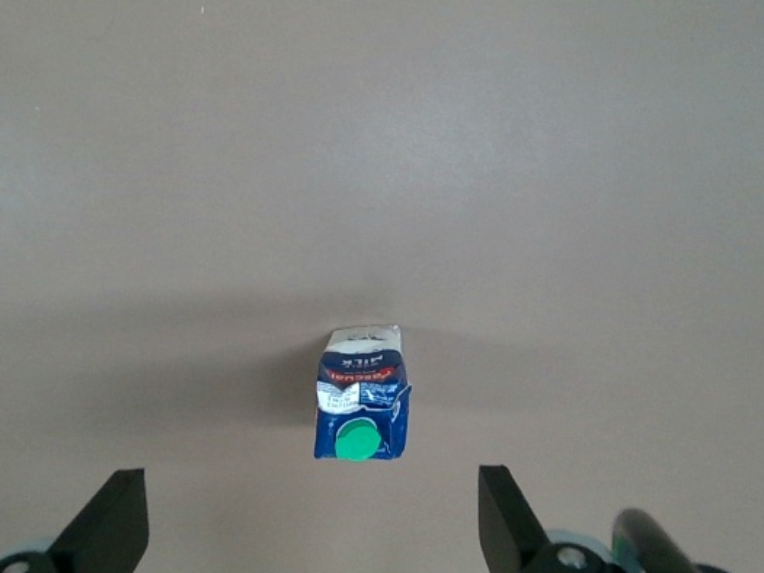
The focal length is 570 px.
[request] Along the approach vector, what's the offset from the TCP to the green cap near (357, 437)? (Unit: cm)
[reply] In the gripper's forward direction, the gap from the tips to the green cap near (357, 437) measures 24.4 cm.
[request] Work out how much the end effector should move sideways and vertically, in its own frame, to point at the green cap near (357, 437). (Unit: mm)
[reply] In gripper coordinates, pointing the fingers straight at the green cap near (357, 437) calls for a shift of 19 mm to the right and 92 mm down.
